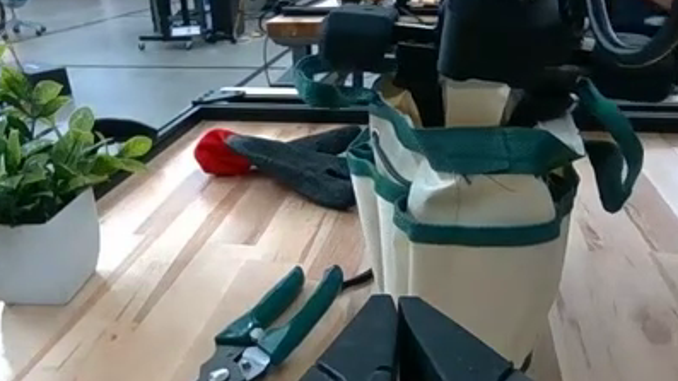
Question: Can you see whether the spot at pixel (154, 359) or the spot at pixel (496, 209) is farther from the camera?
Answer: the spot at pixel (154, 359)

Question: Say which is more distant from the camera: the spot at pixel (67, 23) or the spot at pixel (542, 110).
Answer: the spot at pixel (67, 23)

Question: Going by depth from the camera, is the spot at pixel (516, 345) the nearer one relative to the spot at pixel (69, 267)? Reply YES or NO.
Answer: YES

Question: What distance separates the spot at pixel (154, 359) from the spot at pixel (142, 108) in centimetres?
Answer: 271.5 cm

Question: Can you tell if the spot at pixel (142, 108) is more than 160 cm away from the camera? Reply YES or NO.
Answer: YES

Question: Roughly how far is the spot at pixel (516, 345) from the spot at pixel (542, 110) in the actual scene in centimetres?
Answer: 12.5 cm

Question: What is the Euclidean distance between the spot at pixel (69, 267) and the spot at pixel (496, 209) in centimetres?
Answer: 30.2 cm

